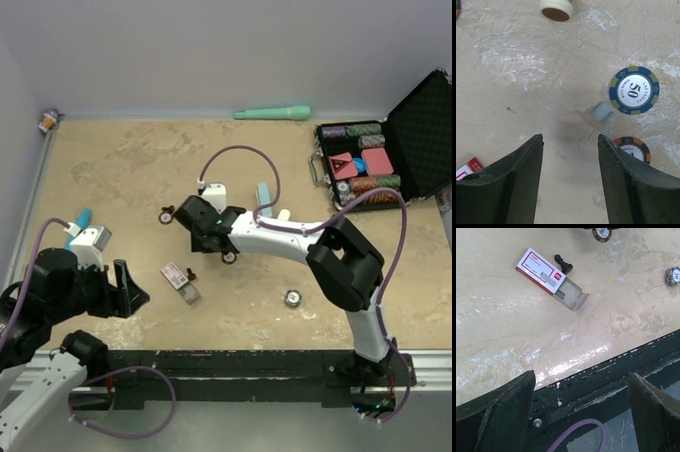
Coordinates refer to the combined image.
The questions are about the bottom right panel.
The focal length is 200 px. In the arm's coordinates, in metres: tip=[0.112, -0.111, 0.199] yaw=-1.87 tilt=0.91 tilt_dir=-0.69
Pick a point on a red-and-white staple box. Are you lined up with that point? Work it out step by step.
Red-and-white staple box: at (545, 270)
Going straight down, the gripper lands at: (534, 354)
Gap right in the picture ≈ 0.014 m
Gap up in the picture ≈ 0.130 m
Picture right, in the arm's axes = (cos(yaw), sin(yaw)) = (cos(-1.87), sin(-1.87)) = (-0.295, -0.956)
Picture up, in the arm's axes = (-sin(yaw), cos(yaw)) = (0.956, -0.295)
Move = gap right × picture right + gap up × picture up = 0.014 × (-0.295, -0.956) + 0.130 × (0.956, -0.295) = (0.120, -0.052) m
Target = tip + move = (0.112, -0.111) + (0.120, -0.052) = (0.232, -0.163) m
Distance to move = √(0.120² + (-0.052)²) = 0.131 m
Lined up (within 0.02 m)? 0.131 ≥ 0.02, so no
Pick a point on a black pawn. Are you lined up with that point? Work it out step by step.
Black pawn: at (563, 263)
Going straight down, the gripper lands at: (534, 354)
Gap right in the picture ≈ 0.045 m
Gap up in the picture ≈ 0.147 m
Picture right, in the arm's axes = (cos(yaw), sin(yaw)) = (cos(-1.87), sin(-1.87)) = (-0.295, -0.956)
Picture up, in the arm's axes = (-sin(yaw), cos(yaw)) = (0.956, -0.295)
Move = gap right × picture right + gap up × picture up = 0.045 × (-0.295, -0.956) + 0.147 × (0.956, -0.295) = (0.127, -0.086) m
Target = tip + move = (0.112, -0.111) + (0.127, -0.086) = (0.239, -0.197) m
Distance to move = √(0.127² + (-0.086)²) = 0.153 m
Lined up (within 0.02 m)? 0.153 ≥ 0.02, so no
